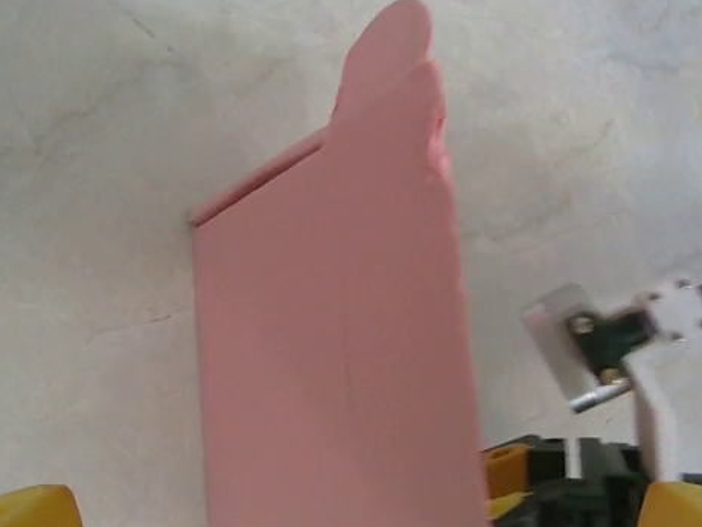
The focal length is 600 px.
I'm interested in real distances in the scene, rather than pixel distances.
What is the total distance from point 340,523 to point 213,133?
16.6 centimetres

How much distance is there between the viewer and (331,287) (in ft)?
0.514

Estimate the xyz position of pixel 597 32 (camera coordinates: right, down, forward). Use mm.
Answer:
(190, -177, 465)

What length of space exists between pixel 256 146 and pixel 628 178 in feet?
1.043

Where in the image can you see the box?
(331, 412)

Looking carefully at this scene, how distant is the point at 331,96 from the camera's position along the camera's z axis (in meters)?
0.293

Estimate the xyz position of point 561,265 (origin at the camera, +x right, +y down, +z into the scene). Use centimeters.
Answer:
(13.5, 0.2, 38.3)

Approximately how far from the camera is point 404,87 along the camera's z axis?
0.136m

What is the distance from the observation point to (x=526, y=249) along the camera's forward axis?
363 millimetres

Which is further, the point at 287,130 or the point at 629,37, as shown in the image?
the point at 629,37

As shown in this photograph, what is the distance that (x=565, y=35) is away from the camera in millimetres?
436

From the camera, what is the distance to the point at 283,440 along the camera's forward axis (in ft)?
0.574

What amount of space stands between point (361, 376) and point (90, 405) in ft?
0.364

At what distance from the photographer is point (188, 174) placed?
0.241m

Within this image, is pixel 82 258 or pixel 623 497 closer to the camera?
pixel 623 497

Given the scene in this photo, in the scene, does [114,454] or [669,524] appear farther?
[114,454]

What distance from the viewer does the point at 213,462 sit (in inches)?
8.61

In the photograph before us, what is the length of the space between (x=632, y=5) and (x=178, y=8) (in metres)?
0.419
